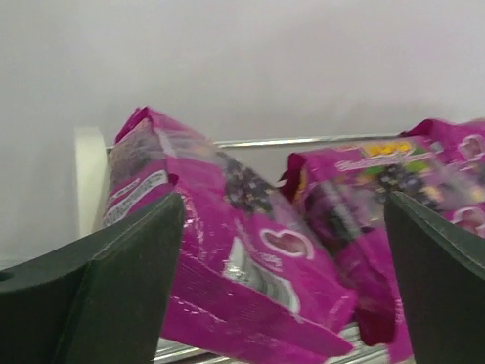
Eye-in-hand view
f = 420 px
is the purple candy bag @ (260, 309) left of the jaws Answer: Yes.
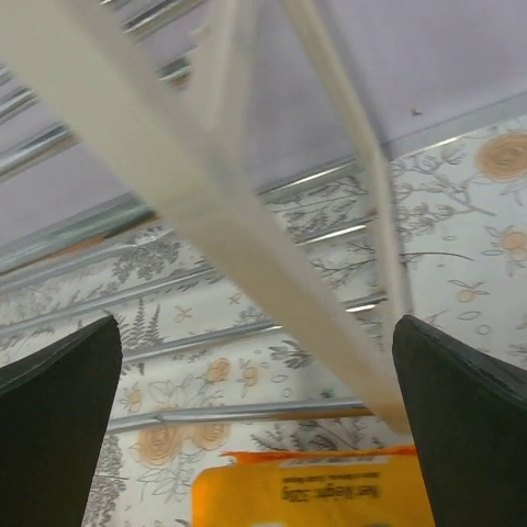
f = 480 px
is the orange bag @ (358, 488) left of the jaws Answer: No.
